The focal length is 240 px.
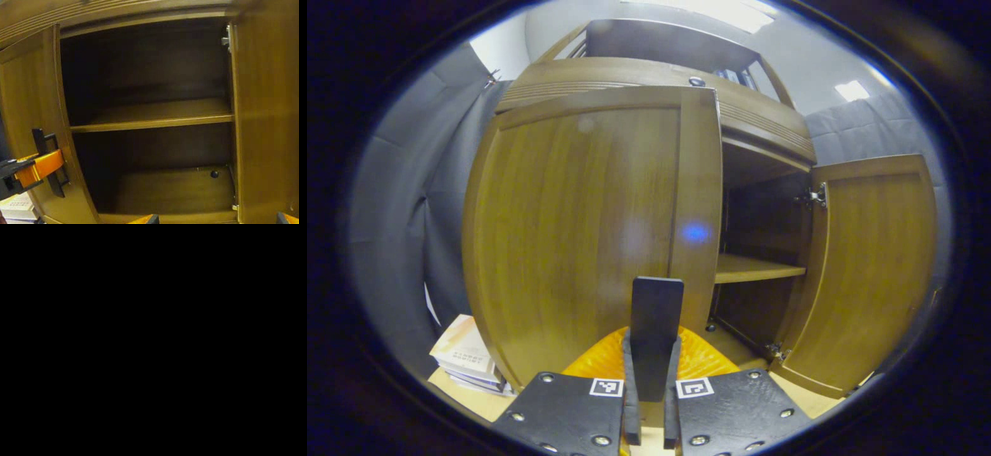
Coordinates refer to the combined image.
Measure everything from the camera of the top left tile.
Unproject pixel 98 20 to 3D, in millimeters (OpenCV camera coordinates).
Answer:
(-95, -172, 367)

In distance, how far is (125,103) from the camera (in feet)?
2.081

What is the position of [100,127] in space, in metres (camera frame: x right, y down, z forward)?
(-0.086, 0.030, 0.403)

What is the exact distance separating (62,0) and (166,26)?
0.704ft

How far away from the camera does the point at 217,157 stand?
0.673 metres

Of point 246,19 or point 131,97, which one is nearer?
point 246,19

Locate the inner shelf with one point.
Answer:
[153,113]

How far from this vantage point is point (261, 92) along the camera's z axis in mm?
198

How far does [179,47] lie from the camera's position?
61.1 cm

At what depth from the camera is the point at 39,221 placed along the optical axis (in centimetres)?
45.4

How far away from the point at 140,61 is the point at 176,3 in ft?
1.011

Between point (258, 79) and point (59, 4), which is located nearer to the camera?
point (258, 79)

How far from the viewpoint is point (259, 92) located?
20.1 cm

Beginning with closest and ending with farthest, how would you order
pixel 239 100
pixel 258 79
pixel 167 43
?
pixel 258 79
pixel 239 100
pixel 167 43

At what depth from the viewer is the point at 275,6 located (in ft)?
0.428

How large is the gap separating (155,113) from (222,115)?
0.446ft

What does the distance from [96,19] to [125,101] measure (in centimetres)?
31.9

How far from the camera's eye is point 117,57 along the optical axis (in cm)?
63.4
